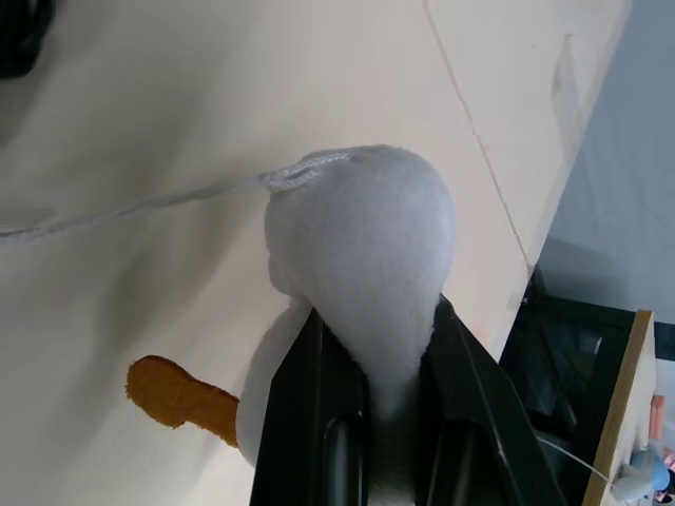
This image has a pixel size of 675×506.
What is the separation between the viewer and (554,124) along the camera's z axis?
0.315m

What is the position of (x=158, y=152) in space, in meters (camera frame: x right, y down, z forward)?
(-0.044, -0.025, 0.102)

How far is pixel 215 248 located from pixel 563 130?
0.324 m

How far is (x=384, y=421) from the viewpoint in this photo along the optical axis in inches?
2.51

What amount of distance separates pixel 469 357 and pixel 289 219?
3.5 cm

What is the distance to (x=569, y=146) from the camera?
35.1cm

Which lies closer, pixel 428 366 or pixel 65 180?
pixel 428 366

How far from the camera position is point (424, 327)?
6.5cm

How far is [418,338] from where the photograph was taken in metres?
0.064

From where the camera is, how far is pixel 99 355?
10.0cm

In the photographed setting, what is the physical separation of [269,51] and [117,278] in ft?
0.255

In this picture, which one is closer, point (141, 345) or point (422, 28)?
point (141, 345)

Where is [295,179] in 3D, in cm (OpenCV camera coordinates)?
(-0.6, -1.1, 6.6)

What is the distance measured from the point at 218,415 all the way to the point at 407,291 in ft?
0.183

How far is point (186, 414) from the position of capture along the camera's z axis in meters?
0.094

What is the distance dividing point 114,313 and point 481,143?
0.204m

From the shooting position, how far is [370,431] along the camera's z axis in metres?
0.063

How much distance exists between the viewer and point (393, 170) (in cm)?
6.6

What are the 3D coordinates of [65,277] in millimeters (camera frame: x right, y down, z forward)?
(-61, 6, 94)

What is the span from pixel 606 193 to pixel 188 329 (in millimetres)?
992

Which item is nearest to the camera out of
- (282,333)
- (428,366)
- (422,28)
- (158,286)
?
(428,366)

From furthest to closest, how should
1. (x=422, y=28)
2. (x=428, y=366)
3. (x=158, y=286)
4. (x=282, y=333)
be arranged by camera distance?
(x=422, y=28), (x=158, y=286), (x=282, y=333), (x=428, y=366)
